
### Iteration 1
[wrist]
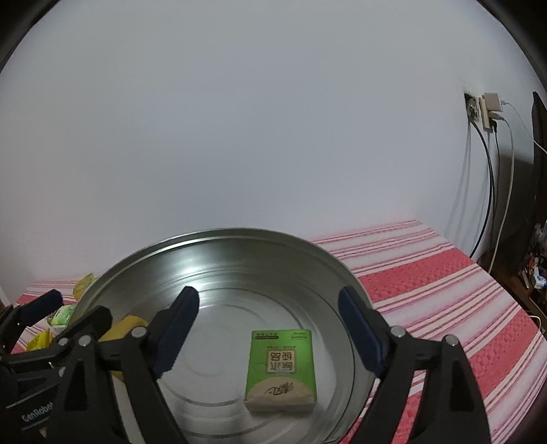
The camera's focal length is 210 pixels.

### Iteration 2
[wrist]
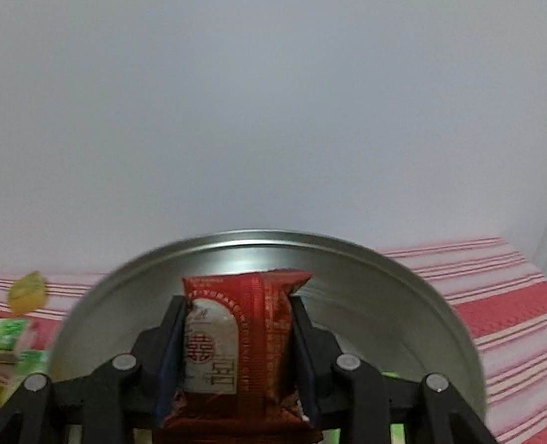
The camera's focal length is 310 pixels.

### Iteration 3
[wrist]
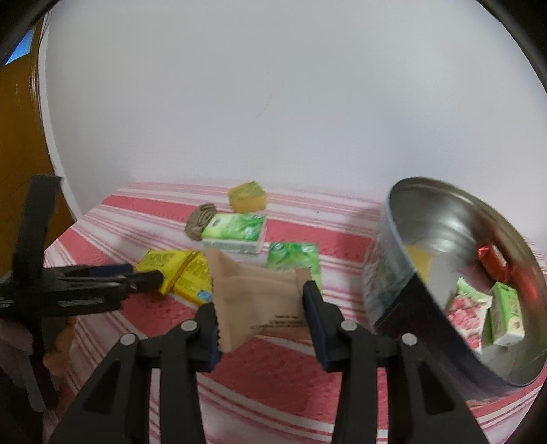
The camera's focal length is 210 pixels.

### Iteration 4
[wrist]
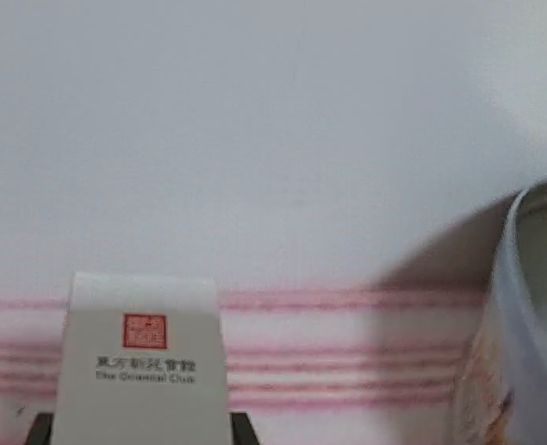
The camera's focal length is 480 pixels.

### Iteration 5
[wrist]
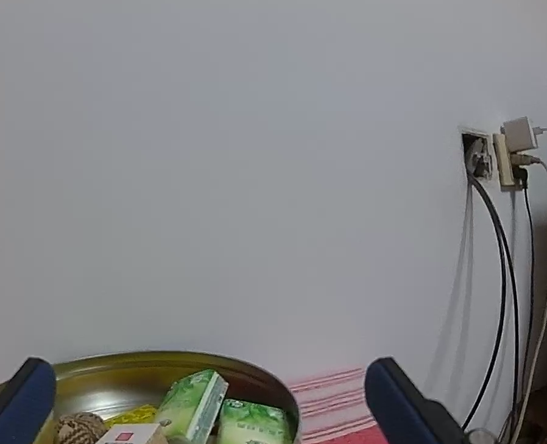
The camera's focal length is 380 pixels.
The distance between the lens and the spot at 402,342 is 48.3 centimetres.
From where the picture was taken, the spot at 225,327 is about 38.3 centimetres away.
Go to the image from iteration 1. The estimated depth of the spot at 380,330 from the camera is 6.8 centimetres.
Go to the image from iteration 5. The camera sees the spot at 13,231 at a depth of 30.2 centimetres.
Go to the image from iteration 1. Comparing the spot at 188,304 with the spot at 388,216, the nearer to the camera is the spot at 188,304.
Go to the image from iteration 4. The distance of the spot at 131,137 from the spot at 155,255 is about 6.8 centimetres.
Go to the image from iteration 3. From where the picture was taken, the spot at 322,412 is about 10.7 centimetres away.
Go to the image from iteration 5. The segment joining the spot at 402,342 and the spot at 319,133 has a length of 30.6 centimetres.
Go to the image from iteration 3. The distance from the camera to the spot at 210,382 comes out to 13.2 centimetres.
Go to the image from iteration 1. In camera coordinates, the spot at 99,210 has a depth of 30.5 centimetres.
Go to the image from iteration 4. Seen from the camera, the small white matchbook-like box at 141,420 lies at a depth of 9.6 centimetres.
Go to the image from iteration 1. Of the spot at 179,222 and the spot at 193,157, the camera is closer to the spot at 193,157.
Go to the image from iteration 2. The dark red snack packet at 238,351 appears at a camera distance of 8.9 centimetres.
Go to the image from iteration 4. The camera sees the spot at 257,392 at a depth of 19.6 centimetres.
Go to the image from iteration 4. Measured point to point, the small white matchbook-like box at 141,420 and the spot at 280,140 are 15.7 centimetres apart.
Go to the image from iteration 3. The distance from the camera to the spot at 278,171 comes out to 39.5 centimetres.
